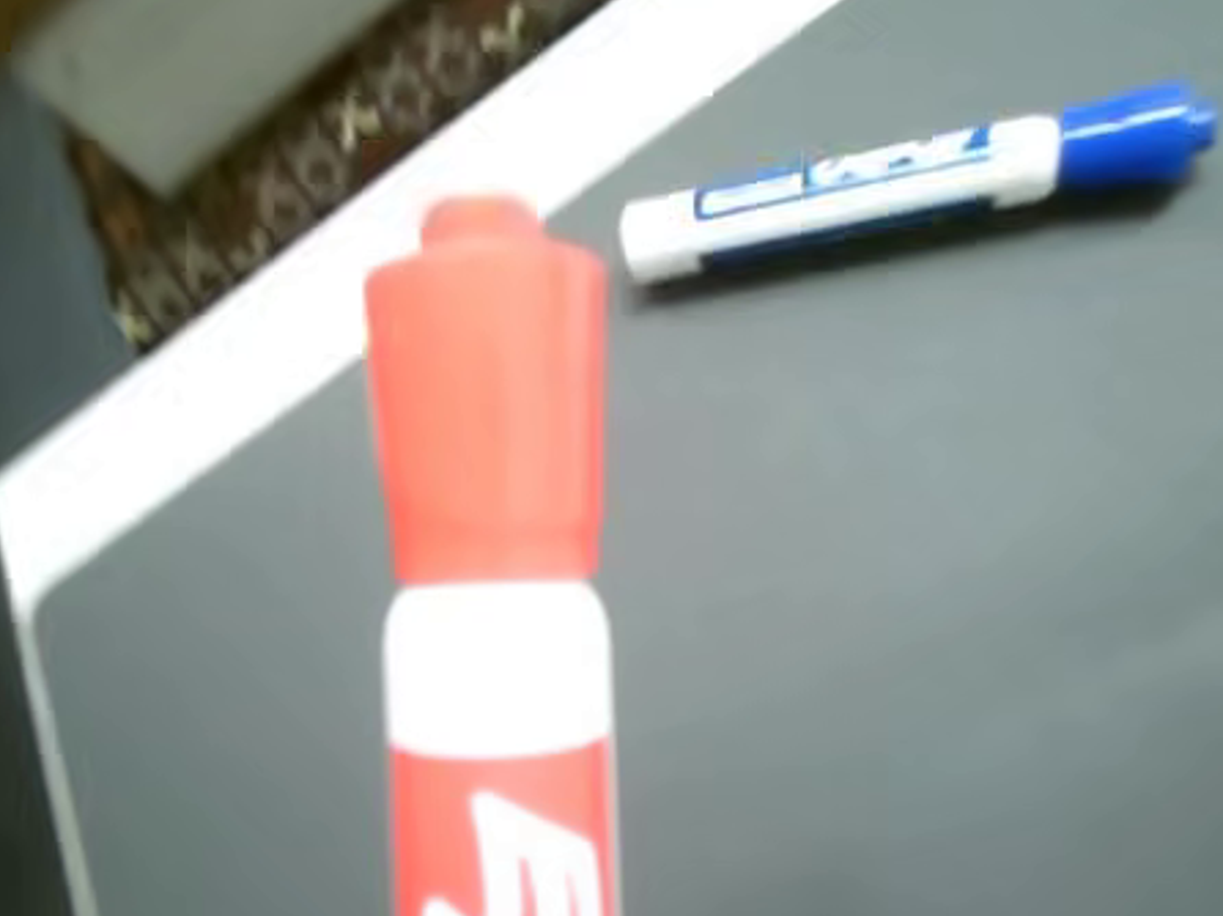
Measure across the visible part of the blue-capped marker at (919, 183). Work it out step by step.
True size ≈ 1.8 cm
Opposite edges: (911, 142), (926, 220)
Apparent size = sqrt((926 - 911)^2 + (220 - 142)^2) = 79 px
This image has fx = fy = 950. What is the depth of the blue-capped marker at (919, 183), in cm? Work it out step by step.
Distance from the camera = focal length * true size / apparent size = 950 * 1.8 / 79 = 21.6 cm
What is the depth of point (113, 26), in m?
0.366
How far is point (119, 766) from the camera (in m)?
0.300
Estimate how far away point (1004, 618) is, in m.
0.193
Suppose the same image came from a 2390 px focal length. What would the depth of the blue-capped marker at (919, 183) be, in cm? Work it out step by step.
Distance from the camera = focal length * true size / apparent size = 2390 * 1.8 / 79 = 54.5 cm
